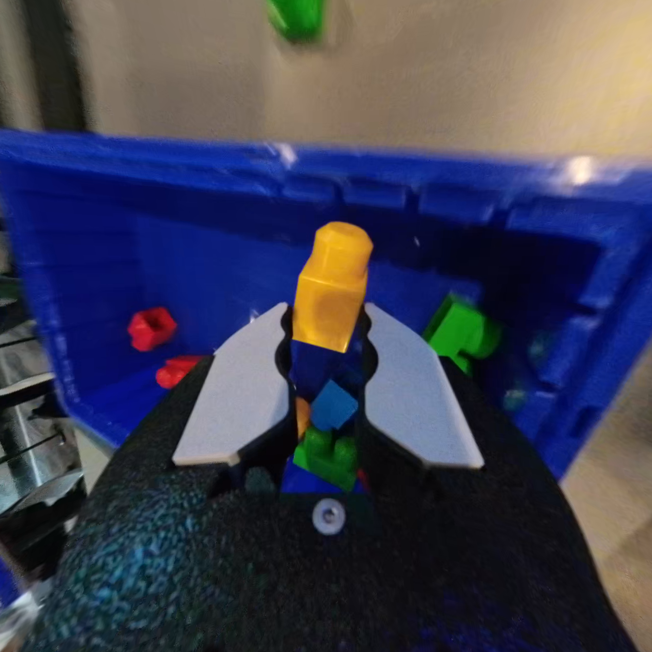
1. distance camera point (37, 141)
0.186m
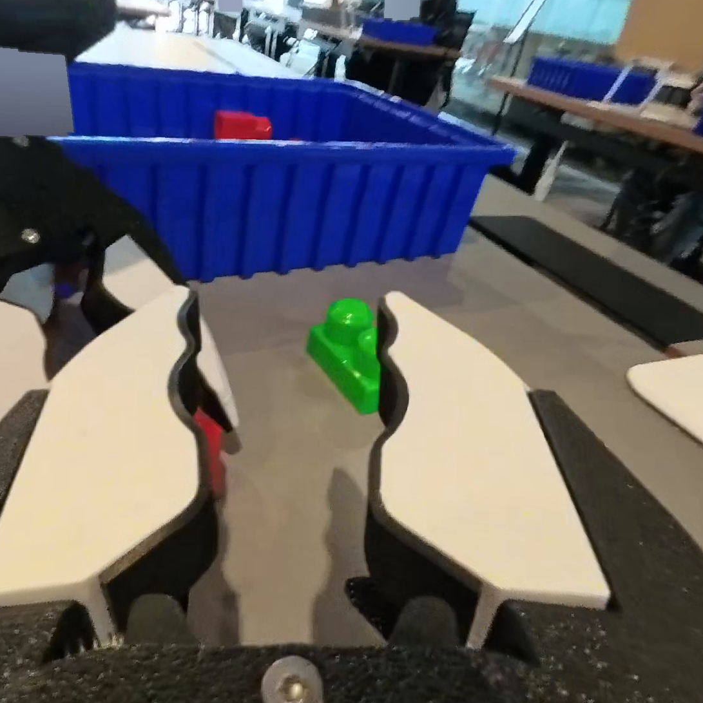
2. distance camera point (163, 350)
0.097m
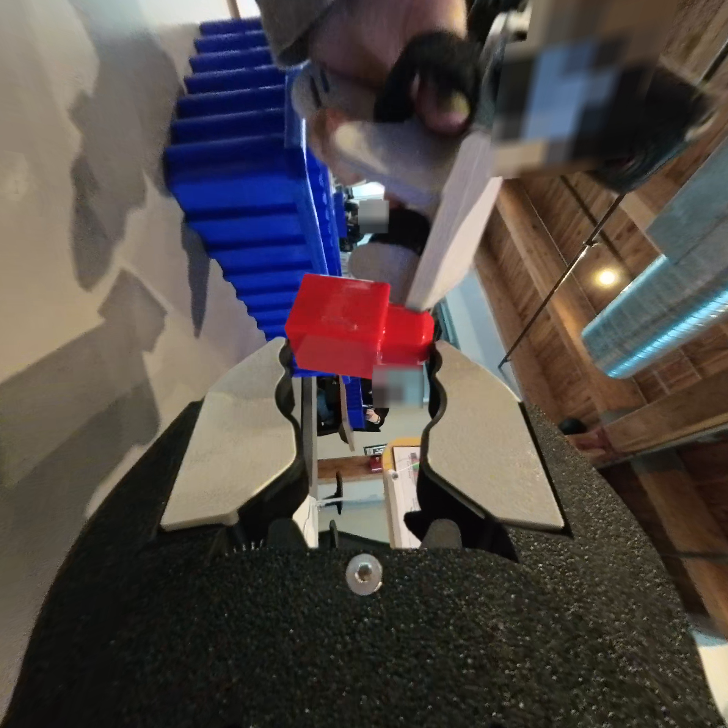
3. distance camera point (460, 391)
0.094m
